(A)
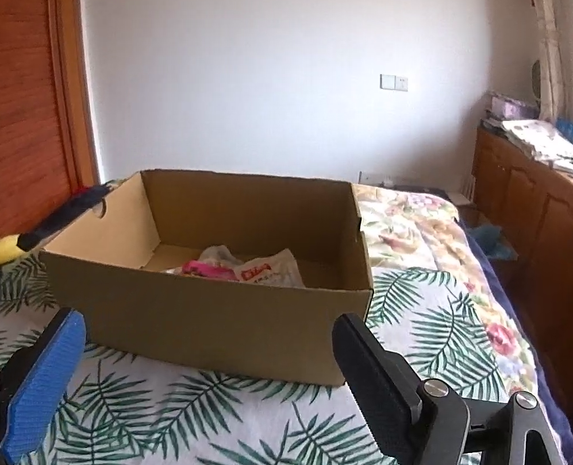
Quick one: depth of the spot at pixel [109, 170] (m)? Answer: roughly 2.23 m
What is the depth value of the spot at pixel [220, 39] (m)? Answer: roughly 1.79 m
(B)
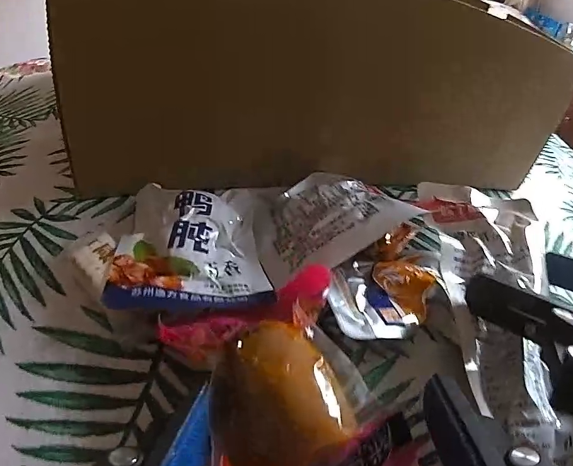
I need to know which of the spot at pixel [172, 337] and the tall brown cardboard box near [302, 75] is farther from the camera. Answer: the tall brown cardboard box near [302, 75]
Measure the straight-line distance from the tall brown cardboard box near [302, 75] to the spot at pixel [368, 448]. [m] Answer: roughly 0.15 m
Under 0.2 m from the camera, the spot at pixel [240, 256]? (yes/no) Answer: yes
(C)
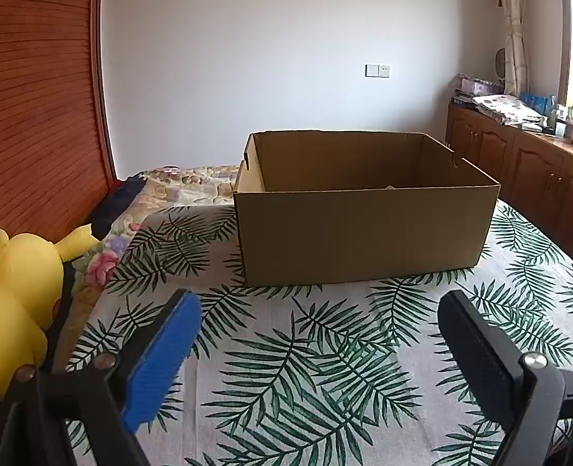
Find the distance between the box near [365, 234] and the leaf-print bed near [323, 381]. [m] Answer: roughly 0.16 m
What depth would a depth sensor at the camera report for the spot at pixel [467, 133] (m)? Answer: roughly 1.84 m
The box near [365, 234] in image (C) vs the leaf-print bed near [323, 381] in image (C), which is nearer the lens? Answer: the leaf-print bed
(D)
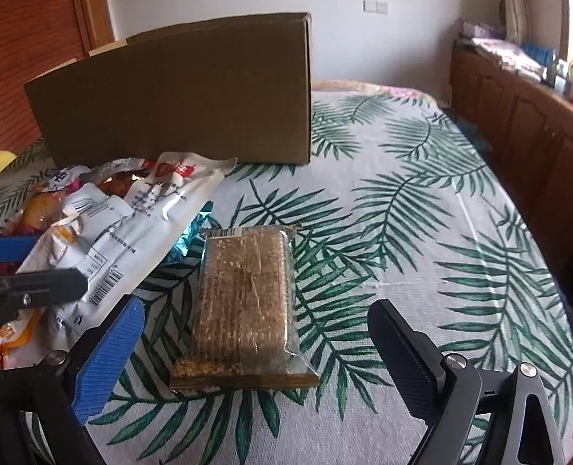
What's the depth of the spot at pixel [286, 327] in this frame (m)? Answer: roughly 0.12 m
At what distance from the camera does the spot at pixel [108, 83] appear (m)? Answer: roughly 0.19 m
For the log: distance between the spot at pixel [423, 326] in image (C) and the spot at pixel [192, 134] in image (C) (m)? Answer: roughly 2.07 m
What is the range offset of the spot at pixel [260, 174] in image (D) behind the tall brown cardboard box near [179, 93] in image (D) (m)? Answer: roughly 0.04 m
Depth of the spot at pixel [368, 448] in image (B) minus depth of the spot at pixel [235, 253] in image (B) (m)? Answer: roughly -0.07 m
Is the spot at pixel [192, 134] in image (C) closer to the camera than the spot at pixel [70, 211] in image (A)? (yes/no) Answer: no
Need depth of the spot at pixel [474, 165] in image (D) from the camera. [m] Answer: roughly 0.24 m
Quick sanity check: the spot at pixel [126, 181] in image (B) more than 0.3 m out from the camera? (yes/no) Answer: no
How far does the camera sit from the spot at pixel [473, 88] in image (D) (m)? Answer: roughly 1.38 m
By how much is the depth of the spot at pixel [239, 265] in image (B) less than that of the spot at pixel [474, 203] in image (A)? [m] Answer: 1.82 m
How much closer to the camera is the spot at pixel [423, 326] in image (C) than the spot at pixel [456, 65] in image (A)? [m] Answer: 1.46 m
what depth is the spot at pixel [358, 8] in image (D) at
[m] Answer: roughly 1.44 m
